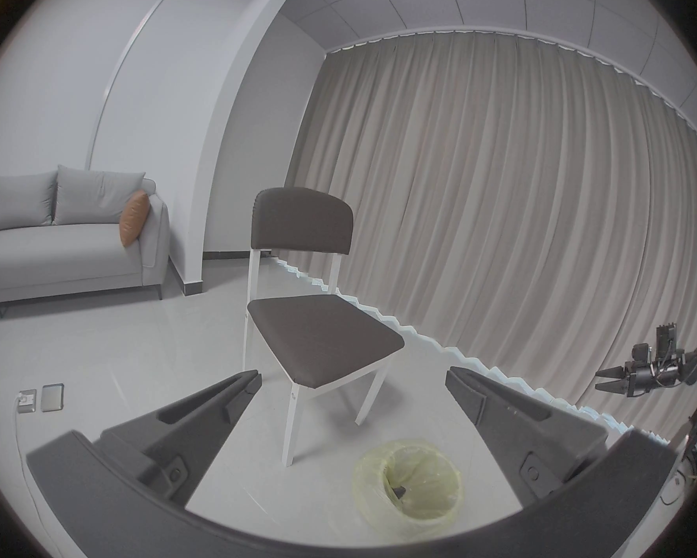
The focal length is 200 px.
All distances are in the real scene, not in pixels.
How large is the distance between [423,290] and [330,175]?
4.709 ft

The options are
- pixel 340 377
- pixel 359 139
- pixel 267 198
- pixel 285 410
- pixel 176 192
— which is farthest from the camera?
pixel 359 139

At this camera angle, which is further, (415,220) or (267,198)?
(415,220)

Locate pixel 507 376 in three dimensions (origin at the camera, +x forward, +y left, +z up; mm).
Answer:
(1192, -1177, -734)

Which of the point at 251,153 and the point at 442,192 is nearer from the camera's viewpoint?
the point at 442,192

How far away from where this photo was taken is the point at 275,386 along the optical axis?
2.655 feet

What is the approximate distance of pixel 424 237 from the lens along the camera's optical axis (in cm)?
151.9

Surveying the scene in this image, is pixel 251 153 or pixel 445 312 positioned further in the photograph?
pixel 251 153

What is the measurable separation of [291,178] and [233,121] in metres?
0.93

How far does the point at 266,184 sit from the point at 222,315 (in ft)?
5.44

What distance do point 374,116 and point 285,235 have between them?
177.8 cm

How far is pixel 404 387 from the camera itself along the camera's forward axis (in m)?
1.00

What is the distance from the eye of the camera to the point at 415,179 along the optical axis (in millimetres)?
1534

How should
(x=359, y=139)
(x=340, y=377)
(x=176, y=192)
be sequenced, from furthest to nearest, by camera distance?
(x=359, y=139) > (x=176, y=192) > (x=340, y=377)

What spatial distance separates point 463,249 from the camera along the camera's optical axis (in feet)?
4.45

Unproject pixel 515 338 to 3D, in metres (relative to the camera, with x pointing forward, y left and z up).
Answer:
(1.165, -1.179, -0.427)

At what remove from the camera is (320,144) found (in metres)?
1.97

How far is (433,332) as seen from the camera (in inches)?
60.37

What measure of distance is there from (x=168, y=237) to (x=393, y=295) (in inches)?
66.71

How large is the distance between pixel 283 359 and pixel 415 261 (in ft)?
4.54

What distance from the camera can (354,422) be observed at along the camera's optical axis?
0.74m

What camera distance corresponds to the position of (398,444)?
0.44 metres

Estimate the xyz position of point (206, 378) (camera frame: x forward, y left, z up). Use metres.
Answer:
(0.710, 0.606, -0.430)
